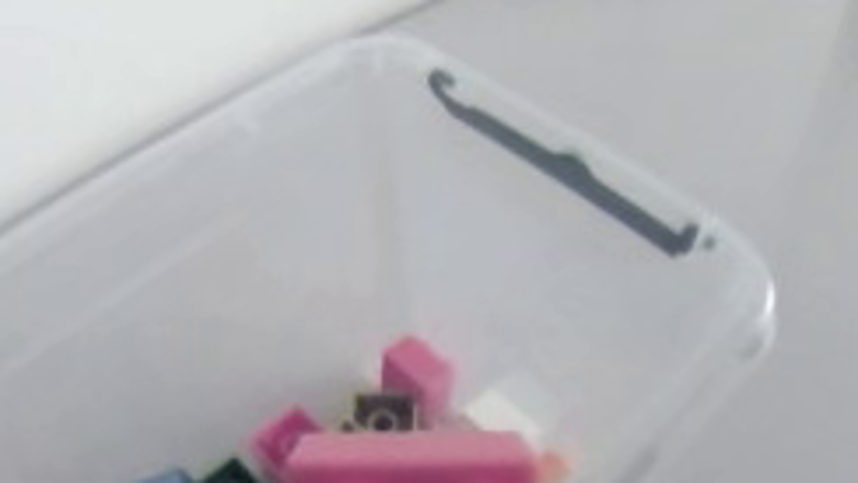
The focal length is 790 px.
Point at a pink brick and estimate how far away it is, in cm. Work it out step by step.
Position in the image: (418, 372)
Endpoints: (387, 347), (449, 404)
Apparent size = √((449 - 387)² + (404 - 347)²) = 84 px
True size ≈ 4.0 cm
Depth = focal length × true size / apparent size = 790 × 4.0 / 84 = 37.6 cm
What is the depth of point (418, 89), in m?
0.29
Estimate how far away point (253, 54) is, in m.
0.57
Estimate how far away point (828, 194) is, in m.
0.48
